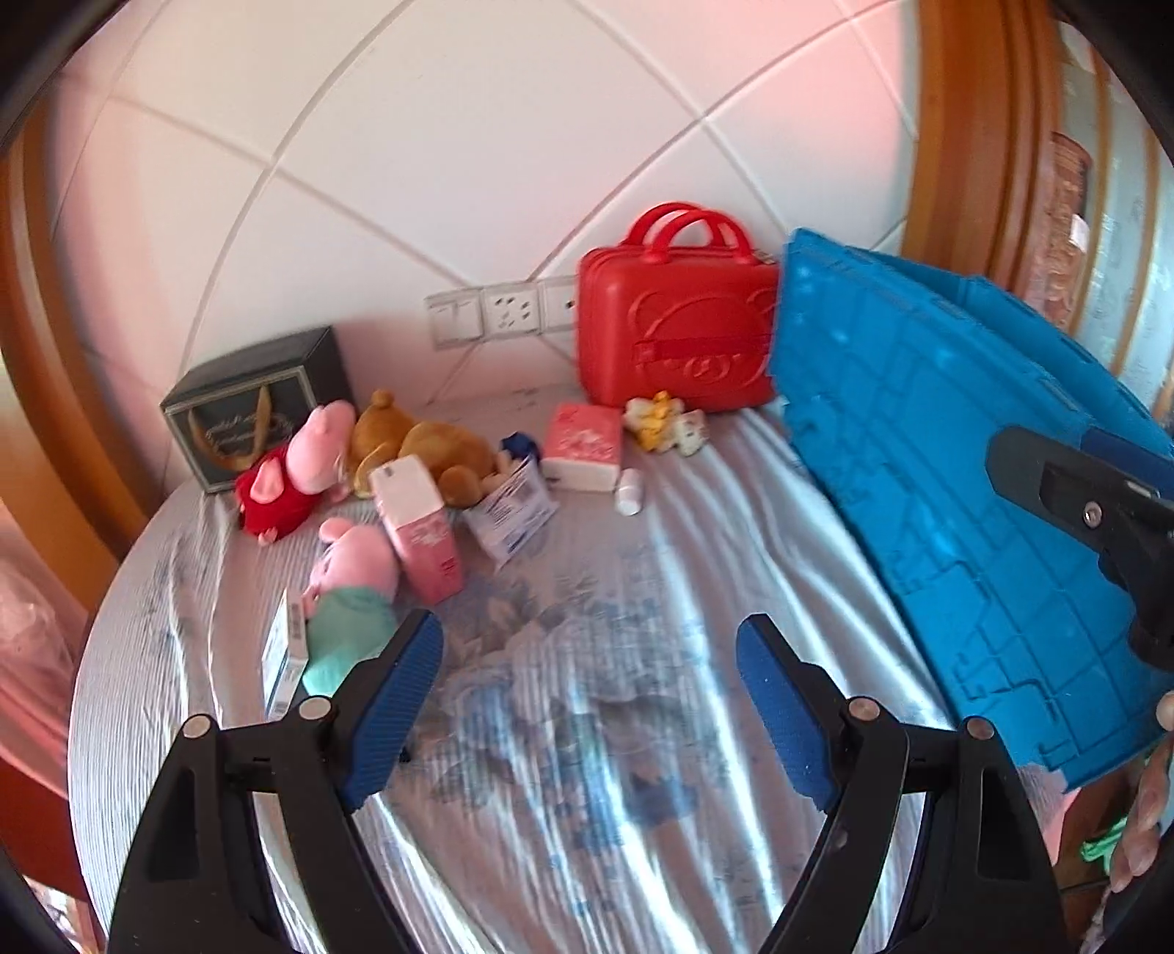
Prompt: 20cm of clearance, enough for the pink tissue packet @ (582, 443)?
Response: Yes.

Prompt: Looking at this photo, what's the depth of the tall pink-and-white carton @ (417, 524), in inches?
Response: Around 13.5in.

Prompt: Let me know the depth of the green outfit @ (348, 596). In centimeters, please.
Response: Around 32.2cm.

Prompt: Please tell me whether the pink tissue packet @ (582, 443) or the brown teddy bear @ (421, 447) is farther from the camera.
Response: The pink tissue packet.

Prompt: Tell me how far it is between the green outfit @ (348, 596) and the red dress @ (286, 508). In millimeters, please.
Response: Around 191mm.

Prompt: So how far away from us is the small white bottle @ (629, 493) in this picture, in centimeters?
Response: Around 48.7cm.

